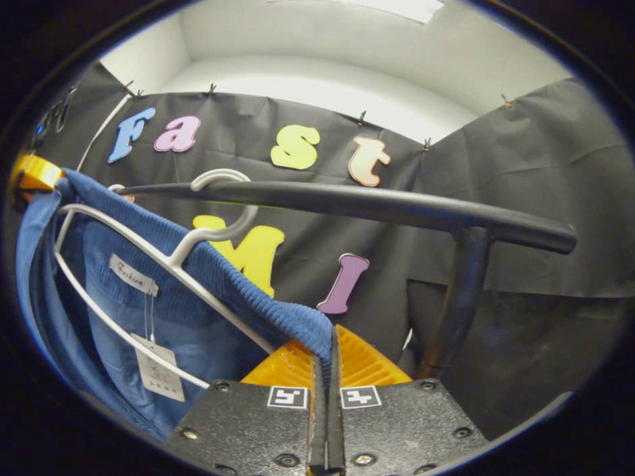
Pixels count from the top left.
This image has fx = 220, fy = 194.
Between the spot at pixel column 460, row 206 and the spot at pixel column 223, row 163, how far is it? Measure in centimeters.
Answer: 87.5 centimeters.
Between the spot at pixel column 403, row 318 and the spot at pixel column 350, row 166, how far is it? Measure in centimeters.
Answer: 75.2 centimeters.
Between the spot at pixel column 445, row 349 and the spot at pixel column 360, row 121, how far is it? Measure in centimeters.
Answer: 112.7 centimeters.
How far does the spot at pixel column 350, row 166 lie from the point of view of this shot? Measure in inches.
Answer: 33.5 inches.
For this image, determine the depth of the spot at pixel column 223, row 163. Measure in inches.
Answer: 30.0 inches.
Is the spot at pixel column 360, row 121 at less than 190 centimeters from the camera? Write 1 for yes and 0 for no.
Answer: 1
